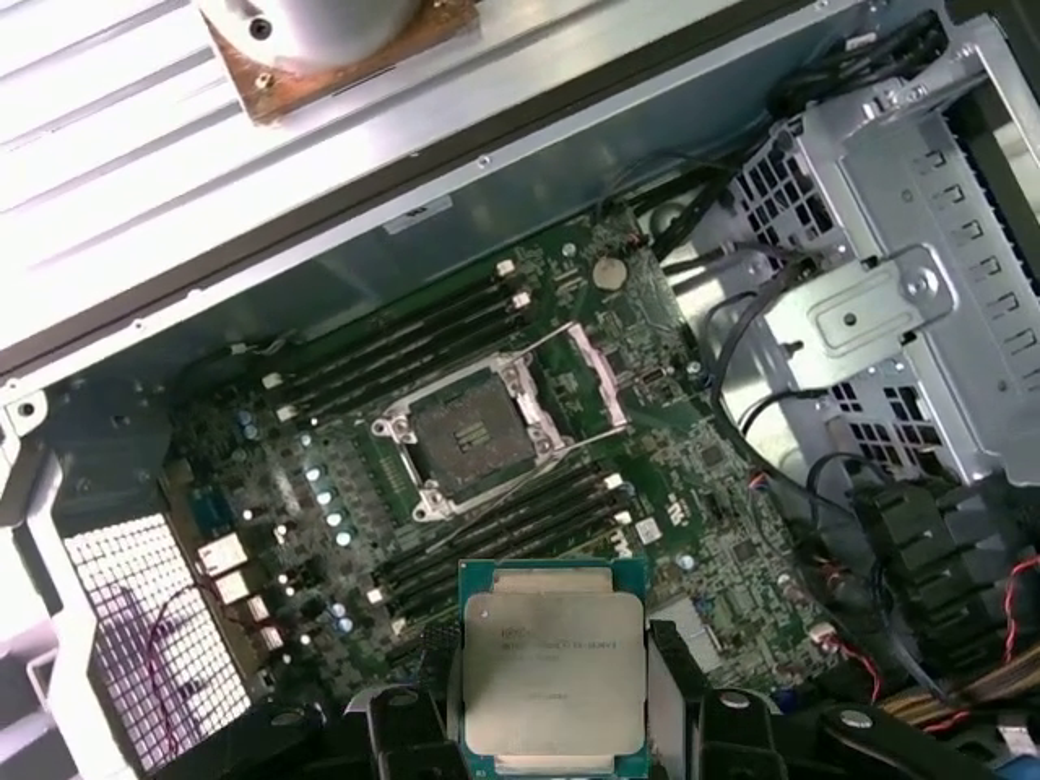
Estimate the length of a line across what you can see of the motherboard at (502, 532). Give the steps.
Physical span: about 28.9 cm
Edge pixels: (258, 642), (719, 435)
Apparent span = sqrt((719 - 258)^2 + (642 - 435)^2) = 505 px
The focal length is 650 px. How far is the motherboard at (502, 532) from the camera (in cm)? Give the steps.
Depth = focal length * physical span / apparent span = 650 * 28.9 / 505 = 37.2 cm
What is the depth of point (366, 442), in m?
0.377
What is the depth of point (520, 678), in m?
0.151
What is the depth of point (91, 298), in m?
0.402
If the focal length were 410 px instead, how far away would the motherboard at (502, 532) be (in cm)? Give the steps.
Depth = focal length * physical span / apparent span = 410 * 28.9 / 505 = 23.5 cm
